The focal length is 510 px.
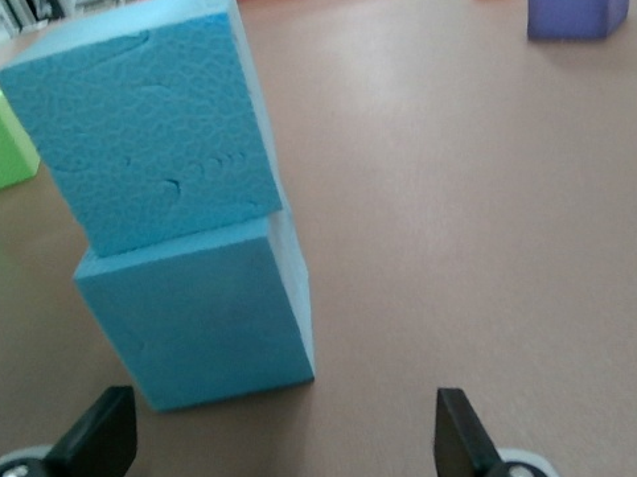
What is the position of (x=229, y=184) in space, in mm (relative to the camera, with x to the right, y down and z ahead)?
(-26, -16, 146)

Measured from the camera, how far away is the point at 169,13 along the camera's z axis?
13.2 centimetres

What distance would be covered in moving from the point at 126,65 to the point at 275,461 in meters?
0.122

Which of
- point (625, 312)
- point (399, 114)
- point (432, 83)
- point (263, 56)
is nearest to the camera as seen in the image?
point (625, 312)

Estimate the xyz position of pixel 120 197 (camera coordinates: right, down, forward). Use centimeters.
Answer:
(-5.6, -1.2, 14.4)

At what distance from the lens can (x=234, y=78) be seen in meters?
0.129

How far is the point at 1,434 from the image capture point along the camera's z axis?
0.638 ft

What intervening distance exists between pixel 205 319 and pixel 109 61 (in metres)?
0.081

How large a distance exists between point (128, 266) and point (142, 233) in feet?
0.034

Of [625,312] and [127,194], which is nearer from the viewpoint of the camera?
[127,194]

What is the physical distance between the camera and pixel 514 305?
18.8 centimetres

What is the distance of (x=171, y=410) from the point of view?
0.186m

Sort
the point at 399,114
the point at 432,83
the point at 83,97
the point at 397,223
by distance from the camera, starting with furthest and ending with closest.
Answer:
the point at 432,83, the point at 399,114, the point at 397,223, the point at 83,97

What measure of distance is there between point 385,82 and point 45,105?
311 millimetres

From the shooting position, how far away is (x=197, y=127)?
5.32 inches

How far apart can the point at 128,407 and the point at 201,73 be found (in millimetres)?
96

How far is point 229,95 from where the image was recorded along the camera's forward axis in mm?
131

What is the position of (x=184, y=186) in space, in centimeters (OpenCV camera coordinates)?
(-3.8, -1.5, 14.5)

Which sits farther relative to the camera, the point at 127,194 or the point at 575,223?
the point at 575,223

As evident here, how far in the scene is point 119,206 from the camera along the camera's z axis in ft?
0.479

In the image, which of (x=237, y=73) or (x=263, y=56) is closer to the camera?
(x=237, y=73)

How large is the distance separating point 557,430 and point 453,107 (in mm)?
234

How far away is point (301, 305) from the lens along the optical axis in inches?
7.36
